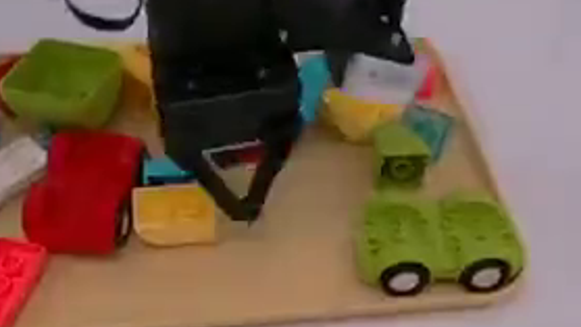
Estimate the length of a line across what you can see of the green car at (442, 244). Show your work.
Actual span ≈ 9.6 cm
Opposite edges: (357, 244), (521, 244)
Apparent span = 521 - 357 = 164 px
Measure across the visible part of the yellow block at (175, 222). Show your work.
Actual span ≈ 3.7 cm
Opposite edges: (172, 185), (177, 245)
Apparent span = √((177 - 172)² + (245 - 185)²) = 60 px
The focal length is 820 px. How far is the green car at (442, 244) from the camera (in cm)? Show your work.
Distance = focal length × actual span / apparent span = 820 × 9.6 / 164 = 48.0 cm
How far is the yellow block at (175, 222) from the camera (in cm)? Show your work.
Distance = focal length × actual span / apparent span = 820 × 3.7 / 60 = 50.6 cm
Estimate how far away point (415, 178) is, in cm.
53.4
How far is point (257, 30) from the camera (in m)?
0.371
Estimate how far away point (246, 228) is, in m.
0.513
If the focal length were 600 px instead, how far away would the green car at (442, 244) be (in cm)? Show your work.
Distance = focal length × actual span / apparent span = 600 × 9.6 / 164 = 35.1 cm
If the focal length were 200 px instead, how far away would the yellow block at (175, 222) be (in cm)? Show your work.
Distance = focal length × actual span / apparent span = 200 × 3.7 / 60 = 12.3 cm
